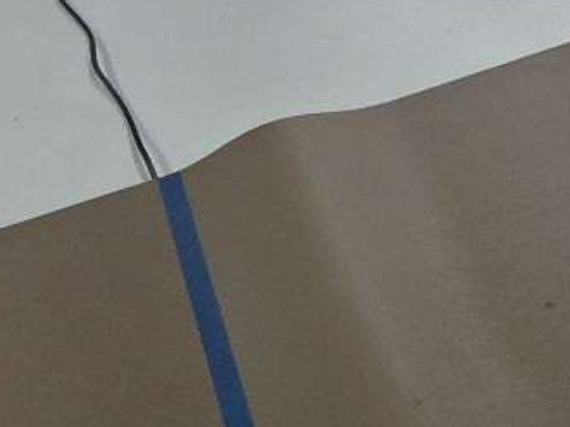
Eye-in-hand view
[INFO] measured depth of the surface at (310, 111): 501 millimeters
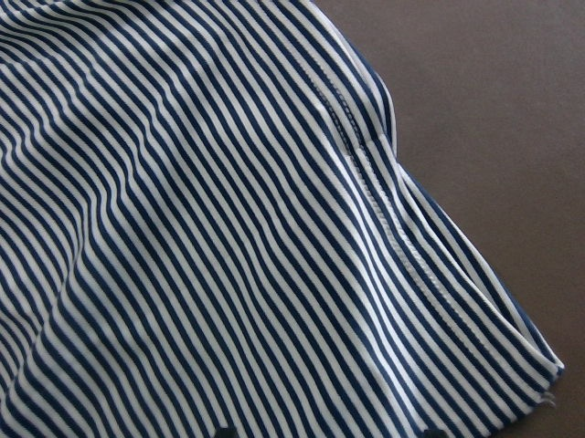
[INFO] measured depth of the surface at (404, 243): 190 millimeters
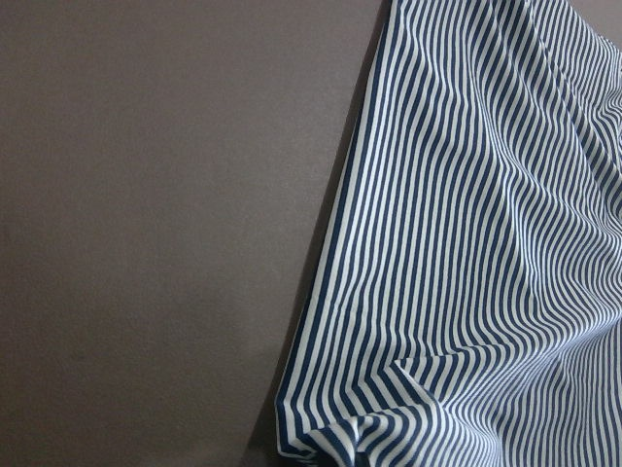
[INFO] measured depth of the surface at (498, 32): 303 millimeters
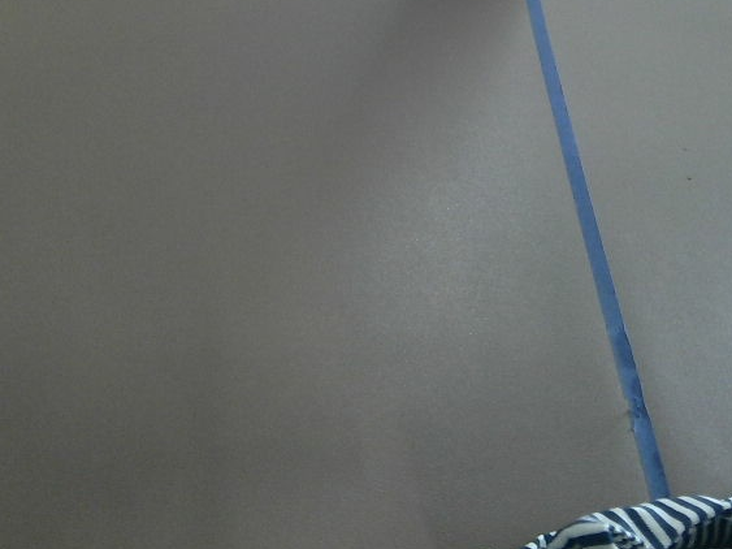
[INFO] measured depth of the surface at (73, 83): 274 millimeters
